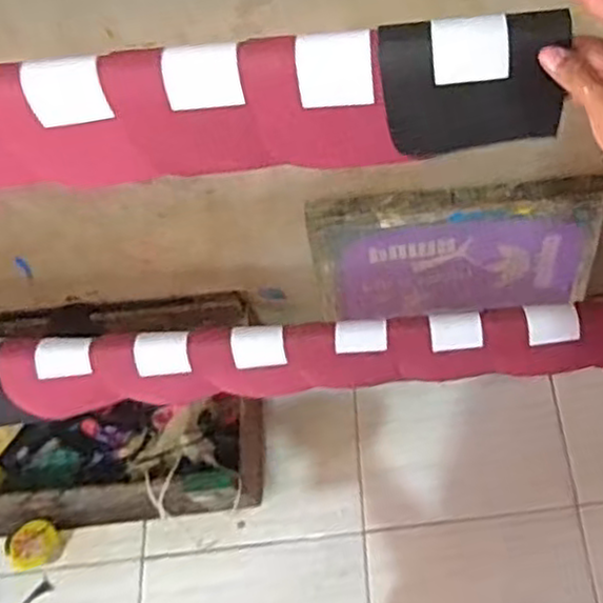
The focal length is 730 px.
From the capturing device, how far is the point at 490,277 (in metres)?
1.197

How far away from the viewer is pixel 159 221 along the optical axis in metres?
1.120

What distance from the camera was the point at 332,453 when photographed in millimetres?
1507

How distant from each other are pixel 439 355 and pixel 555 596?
2.828ft

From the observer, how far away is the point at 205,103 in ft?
1.651

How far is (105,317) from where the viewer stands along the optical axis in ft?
4.777

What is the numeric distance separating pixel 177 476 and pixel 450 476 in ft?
1.688

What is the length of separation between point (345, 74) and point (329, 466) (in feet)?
3.677

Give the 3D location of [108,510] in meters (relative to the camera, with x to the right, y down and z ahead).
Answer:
(-0.325, 0.352, 1.452)

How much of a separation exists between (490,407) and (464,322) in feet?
2.686

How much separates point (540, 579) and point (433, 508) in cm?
22.6

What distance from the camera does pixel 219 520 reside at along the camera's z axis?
1488 mm

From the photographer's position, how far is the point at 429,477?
58.22 inches

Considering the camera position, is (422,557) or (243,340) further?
(422,557)

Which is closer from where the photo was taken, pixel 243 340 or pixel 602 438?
pixel 243 340

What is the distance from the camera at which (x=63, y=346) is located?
0.777 m

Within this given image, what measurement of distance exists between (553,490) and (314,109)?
3.784 feet

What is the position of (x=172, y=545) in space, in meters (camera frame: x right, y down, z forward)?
(-0.219, 0.424, 1.482)

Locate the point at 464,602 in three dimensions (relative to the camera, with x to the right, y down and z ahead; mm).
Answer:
(305, 530, 1421)

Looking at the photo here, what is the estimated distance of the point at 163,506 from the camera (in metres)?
1.344
